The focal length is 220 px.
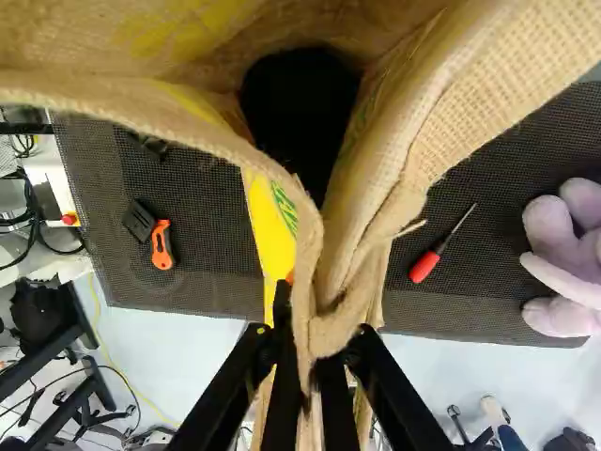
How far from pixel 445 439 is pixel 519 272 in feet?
1.630

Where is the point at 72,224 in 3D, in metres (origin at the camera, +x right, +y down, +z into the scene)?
(-0.601, -0.028, 0.559)

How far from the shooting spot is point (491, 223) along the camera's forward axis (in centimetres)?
39.2

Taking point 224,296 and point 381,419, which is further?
point 224,296

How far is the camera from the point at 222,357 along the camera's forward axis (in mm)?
1440

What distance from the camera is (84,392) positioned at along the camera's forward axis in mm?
1473

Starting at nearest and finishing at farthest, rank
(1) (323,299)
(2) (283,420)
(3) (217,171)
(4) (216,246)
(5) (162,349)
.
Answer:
1. (2) (283,420)
2. (1) (323,299)
3. (3) (217,171)
4. (4) (216,246)
5. (5) (162,349)

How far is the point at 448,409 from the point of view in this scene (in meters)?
1.510

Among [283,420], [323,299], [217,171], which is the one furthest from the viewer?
[217,171]

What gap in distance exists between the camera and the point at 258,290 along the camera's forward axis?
18.49 inches

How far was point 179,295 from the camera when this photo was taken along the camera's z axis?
488 mm

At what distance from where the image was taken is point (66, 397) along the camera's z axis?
1.476 metres

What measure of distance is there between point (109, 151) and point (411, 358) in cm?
166.6

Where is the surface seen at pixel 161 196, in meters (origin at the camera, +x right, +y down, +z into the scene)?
(-0.266, -0.069, 0.405)

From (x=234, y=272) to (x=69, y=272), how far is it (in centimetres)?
59.3

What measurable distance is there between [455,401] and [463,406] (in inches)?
3.23

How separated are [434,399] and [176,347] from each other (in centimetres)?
174.7

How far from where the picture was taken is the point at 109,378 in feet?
5.149

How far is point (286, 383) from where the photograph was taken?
9.7 centimetres

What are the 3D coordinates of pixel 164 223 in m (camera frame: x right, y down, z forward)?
(-0.268, -0.022, 0.416)

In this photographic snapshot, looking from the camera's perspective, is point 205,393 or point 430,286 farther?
point 430,286

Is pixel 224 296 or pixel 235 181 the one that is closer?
pixel 235 181

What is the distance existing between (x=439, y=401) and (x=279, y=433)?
78.36 inches
